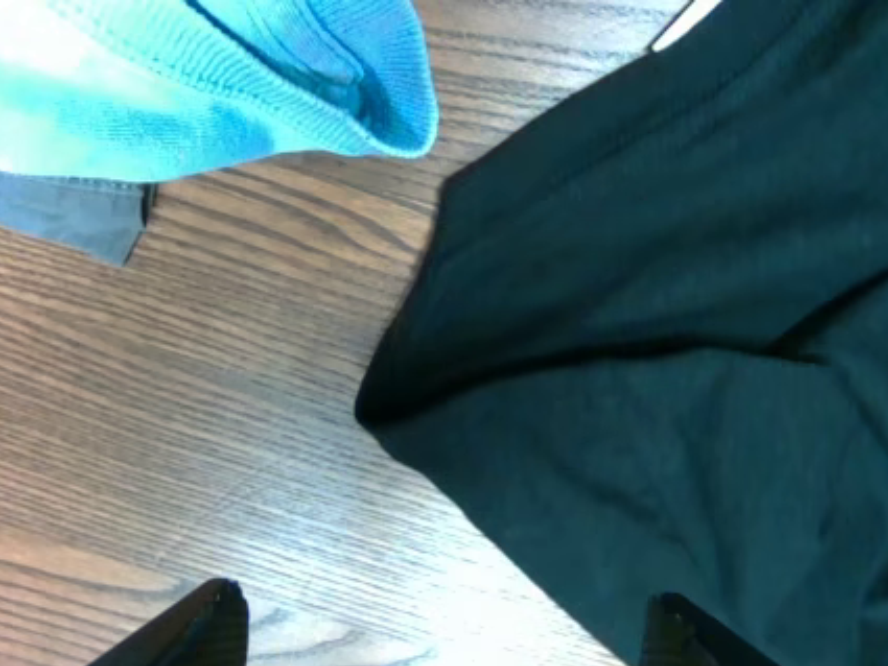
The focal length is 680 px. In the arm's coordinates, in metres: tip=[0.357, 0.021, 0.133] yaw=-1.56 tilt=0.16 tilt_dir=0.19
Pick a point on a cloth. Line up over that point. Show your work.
Cloth: at (115, 90)
Going straight down, the gripper lands at: (460, 356)
Offset right in the picture ≈ -0.061 m
Offset up in the picture ≈ 0.073 m
Picture right, in the arm's axes = (cos(yaw), sin(yaw)) = (cos(-1.56), sin(-1.56)) = (0.011, -1.000)
Picture up, in the arm's axes = (-sin(yaw), cos(yaw)) = (1.000, 0.011)
Move = offset right × picture right + offset up × picture up = -0.061 × (0.011, -1.000) + 0.073 × (1.000, 0.011) = (0.072, 0.062) m
Goal = tip + move = (0.357, 0.021) + (0.072, 0.062) = (0.429, 0.083) m
Distance to move = √(0.072² + 0.062²) = 0.095 m
Lined up before moving (within 0.02 m)? 0.095 ≥ 0.02, so no
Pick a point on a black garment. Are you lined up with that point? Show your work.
Black garment: at (742, 378)
Going straight down, the gripper lands at: (460, 356)
Offset right in the picture ≈ 0.095 m
Offset up in the picture ≈ -0.006 m
Picture right, in the arm's axes = (cos(yaw), sin(yaw)) = (cos(-1.56), sin(-1.56)) = (0.011, -1.000)
Picture up, in the arm's axes = (-sin(yaw), cos(yaw)) = (1.000, 0.011)
Move = offset right × picture right + offset up × picture up = 0.095 × (0.011, -1.000) + (-0.006) × (1.000, 0.011) = (-0.005, -0.095) m
Goal = tip + move = (0.357, 0.021) + (-0.005, -0.095) = (0.352, -0.074) m
Distance to move = √((-0.005)² + (-0.095)²) = 0.095 m
Lined up (within 0.02 m)? 0.095 ≥ 0.02, so no
